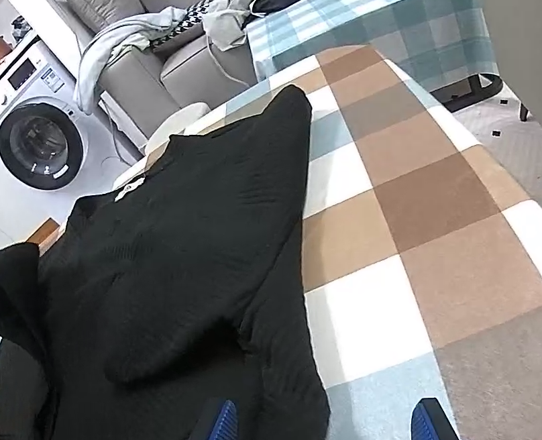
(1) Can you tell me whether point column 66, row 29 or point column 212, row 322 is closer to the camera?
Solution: point column 212, row 322
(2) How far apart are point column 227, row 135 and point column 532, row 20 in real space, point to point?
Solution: 538 millimetres
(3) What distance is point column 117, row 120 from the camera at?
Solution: 1877 millimetres
